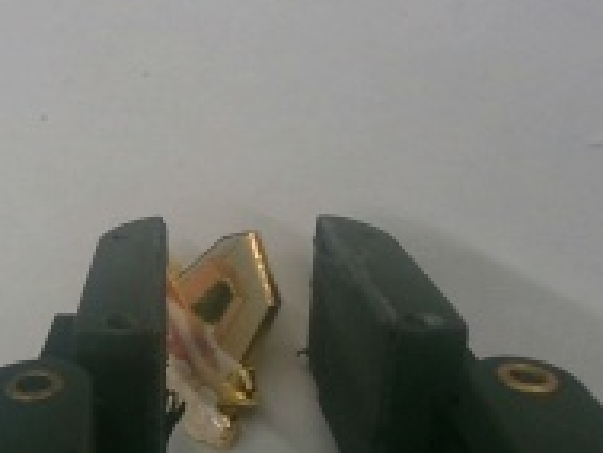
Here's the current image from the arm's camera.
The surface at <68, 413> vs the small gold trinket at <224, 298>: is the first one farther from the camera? no
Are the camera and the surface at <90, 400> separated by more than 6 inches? no
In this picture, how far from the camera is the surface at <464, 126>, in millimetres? 124 millimetres
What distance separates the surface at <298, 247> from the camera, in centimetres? 12.0 centimetres
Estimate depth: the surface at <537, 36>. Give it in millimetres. 129 millimetres
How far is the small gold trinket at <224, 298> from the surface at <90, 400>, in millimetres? 42 millimetres
